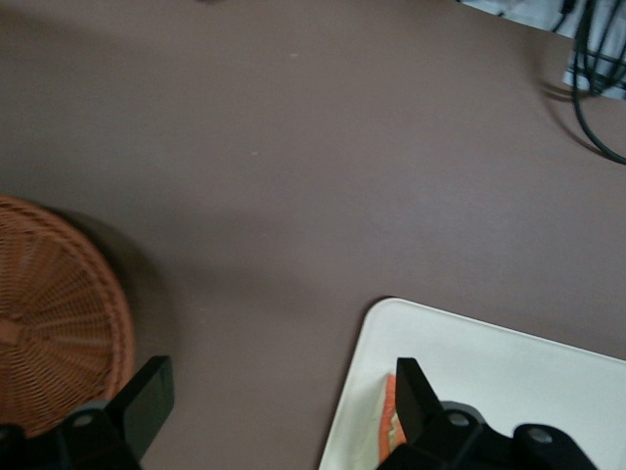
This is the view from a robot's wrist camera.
Query: What is the Euclidean distance between the sandwich near (388, 423) and the tray near (499, 372) in centimetres?
Result: About 15.5 centimetres
Query: What is the Euclidean distance between the basket near (55, 328) and point (609, 330) in centimetres?
Result: About 62.8 centimetres
Query: What is the Euclidean distance between point (428, 337) and point (537, 417) in centimetres?
Result: About 16.8 centimetres
Query: What is the Euclidean distance between point (108, 242) and point (58, 434) in centimetres?
Result: About 35.9 centimetres
